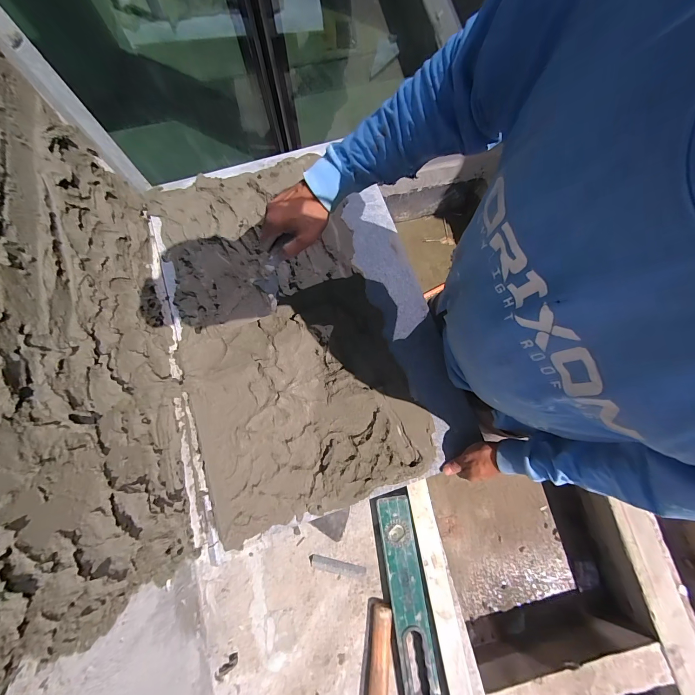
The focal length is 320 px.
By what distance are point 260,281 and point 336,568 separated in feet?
1.763

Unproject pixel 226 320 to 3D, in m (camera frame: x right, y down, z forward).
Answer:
(-0.193, -0.044, 0.511)

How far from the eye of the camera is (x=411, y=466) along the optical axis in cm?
58.0

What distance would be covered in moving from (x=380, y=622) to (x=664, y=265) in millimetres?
656

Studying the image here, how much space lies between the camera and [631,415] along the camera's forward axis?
0.727 feet

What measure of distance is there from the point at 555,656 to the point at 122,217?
1.832 m

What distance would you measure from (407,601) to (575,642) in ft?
3.561

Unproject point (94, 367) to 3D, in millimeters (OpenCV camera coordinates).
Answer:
(-360, 29, 454)

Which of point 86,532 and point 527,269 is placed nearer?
point 527,269

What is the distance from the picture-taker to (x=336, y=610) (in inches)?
22.78

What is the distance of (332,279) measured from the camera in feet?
2.205

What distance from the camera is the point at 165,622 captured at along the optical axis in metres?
0.470

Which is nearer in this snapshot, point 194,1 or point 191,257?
point 191,257

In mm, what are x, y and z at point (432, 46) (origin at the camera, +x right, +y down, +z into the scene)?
(547, -1938, 2054)

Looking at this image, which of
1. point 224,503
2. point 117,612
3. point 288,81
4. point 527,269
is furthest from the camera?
point 288,81

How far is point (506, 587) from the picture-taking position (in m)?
1.268

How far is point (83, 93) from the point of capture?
112.7cm

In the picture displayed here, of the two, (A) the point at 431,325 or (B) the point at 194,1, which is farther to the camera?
(B) the point at 194,1

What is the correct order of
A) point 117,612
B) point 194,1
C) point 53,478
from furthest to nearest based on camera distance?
point 194,1, point 117,612, point 53,478

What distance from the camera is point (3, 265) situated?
348mm

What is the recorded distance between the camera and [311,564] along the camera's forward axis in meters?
0.593

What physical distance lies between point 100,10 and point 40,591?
1.769 metres

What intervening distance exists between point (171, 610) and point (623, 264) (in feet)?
2.268
